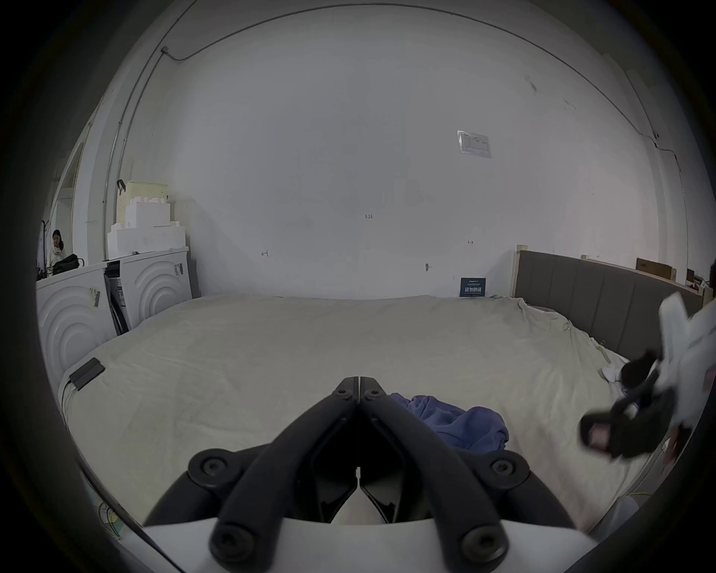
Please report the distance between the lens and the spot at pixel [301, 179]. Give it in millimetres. From the lens, the spot at pixel [301, 179] is about 1108 mm away.
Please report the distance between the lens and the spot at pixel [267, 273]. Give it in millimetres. From the lens, the spot at pixel [267, 273] is about 1246 mm away.
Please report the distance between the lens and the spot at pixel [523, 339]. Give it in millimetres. From the lens, the spot at pixel [523, 339] is about 580 mm away.
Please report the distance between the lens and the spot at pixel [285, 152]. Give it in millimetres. From the lens, the spot at pixel [285, 152] is about 1068 mm away.
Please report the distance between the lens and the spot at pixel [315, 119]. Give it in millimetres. From the lens, the spot at pixel [315, 119] is about 1009 mm away.
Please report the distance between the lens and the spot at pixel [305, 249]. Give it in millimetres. From the lens, the spot at pixel [305, 249] is about 1200 mm away.
